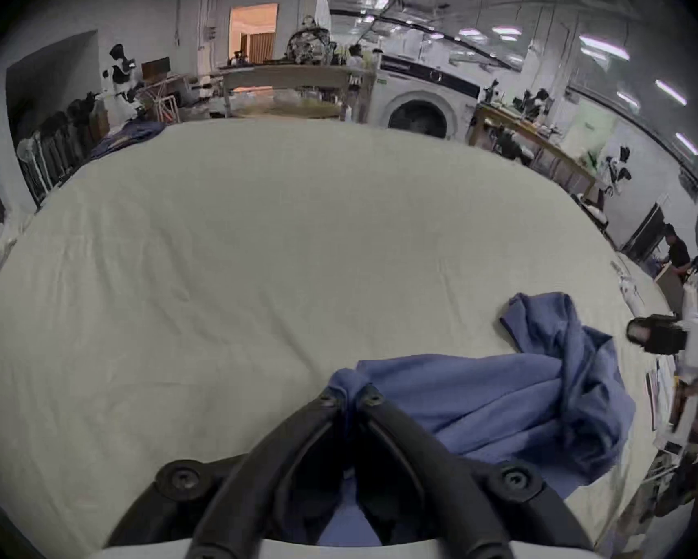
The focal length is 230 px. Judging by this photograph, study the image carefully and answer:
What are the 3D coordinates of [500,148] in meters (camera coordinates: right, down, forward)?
(2.680, -2.310, 3.104)

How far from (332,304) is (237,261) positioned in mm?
112

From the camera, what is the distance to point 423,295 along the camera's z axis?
0.807 feet

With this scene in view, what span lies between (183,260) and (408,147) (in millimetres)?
585

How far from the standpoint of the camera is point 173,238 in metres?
0.23

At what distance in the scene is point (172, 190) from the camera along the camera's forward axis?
29.1cm

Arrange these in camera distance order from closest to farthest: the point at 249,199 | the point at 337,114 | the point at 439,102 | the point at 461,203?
1. the point at 249,199
2. the point at 461,203
3. the point at 439,102
4. the point at 337,114

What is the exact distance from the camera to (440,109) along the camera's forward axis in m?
0.99

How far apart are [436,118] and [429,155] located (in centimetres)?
82.2

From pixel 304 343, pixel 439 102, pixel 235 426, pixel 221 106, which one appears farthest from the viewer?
pixel 221 106

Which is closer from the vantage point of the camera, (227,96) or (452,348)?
(452,348)

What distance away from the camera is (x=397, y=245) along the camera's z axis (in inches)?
11.31

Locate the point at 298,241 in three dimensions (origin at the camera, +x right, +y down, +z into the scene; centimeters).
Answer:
(-5.9, -4.5, 26.5)

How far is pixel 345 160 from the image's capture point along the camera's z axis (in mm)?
426

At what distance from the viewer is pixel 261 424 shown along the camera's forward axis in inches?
5.74

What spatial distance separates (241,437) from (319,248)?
0.20 metres

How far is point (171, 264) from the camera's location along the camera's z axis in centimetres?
21.1

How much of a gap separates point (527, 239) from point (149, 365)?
0.59 metres

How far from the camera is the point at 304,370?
178mm

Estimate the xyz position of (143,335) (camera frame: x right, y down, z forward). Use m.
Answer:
(-0.193, 0.052, 0.158)

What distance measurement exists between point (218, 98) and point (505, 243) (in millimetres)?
3770

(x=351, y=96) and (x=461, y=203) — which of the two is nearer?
(x=461, y=203)

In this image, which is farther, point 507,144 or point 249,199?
point 507,144
